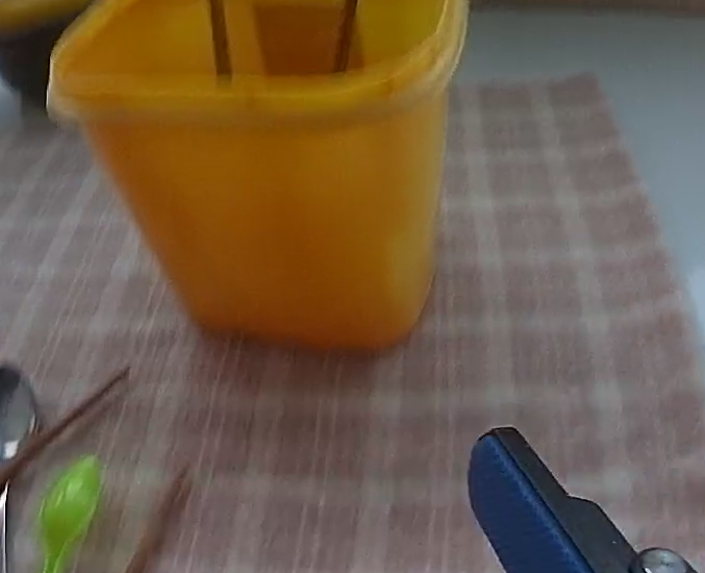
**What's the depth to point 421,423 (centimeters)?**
26.0 centimeters

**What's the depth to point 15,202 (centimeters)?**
37.6 centimeters

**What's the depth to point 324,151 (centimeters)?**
18.5 centimeters

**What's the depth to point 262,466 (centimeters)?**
25.2 centimeters

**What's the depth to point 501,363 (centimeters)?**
27.4 centimeters

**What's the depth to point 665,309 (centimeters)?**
27.9 centimeters

